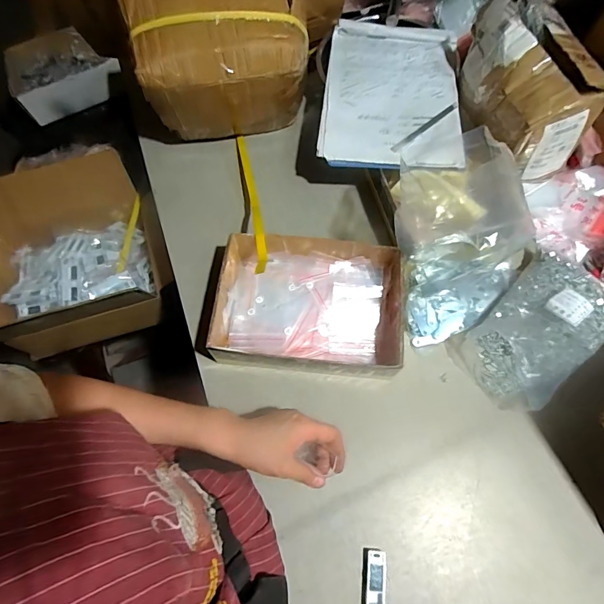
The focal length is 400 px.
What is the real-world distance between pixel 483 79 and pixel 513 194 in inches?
8.38

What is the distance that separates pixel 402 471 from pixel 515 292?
0.29 metres

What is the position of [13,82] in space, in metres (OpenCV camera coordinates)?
(-0.731, -0.556, 1.016)

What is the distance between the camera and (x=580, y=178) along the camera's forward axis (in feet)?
2.16

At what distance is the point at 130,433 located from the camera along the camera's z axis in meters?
0.33

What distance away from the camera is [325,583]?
1.529 feet

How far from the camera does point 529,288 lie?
0.56 meters

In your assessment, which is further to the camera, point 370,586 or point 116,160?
point 116,160

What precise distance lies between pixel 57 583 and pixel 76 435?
0.10 m

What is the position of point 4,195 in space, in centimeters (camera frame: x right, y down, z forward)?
(-60.1, -21.5, 81.2)

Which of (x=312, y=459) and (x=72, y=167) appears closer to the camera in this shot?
(x=312, y=459)

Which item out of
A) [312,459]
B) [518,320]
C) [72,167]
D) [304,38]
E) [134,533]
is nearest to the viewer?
[134,533]

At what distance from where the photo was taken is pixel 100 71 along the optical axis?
1008 millimetres

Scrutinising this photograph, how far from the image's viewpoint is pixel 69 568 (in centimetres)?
20.9

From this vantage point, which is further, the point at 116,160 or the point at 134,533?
the point at 116,160

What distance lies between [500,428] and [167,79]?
0.66 metres

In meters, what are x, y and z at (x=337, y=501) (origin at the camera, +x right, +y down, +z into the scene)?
(0.045, 0.254, 0.510)

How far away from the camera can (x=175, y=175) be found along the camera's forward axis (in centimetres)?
69.0

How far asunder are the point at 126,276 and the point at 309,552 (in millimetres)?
615

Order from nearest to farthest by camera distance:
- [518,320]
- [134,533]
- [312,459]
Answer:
[134,533], [312,459], [518,320]

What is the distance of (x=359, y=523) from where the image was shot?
494 millimetres

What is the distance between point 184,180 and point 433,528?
0.64 metres

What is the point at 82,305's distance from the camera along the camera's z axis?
2.215 feet
